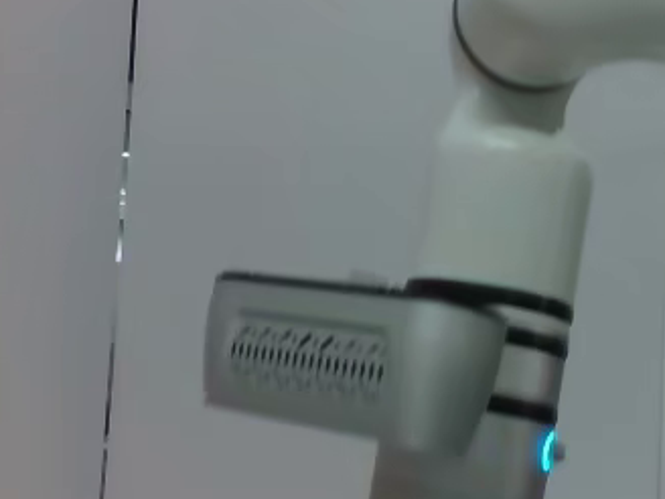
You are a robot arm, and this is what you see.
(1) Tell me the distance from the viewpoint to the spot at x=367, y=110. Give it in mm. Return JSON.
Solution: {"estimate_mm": 864}
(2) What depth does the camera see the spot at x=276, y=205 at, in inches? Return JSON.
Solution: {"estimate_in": 34.5}
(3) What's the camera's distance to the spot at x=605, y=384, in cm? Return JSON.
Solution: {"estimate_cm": 80.0}
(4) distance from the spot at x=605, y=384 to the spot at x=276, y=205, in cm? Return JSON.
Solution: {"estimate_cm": 25.8}
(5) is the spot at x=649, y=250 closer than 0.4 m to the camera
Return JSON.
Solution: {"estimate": false}
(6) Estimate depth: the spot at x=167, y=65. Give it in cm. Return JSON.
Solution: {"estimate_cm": 91.1}
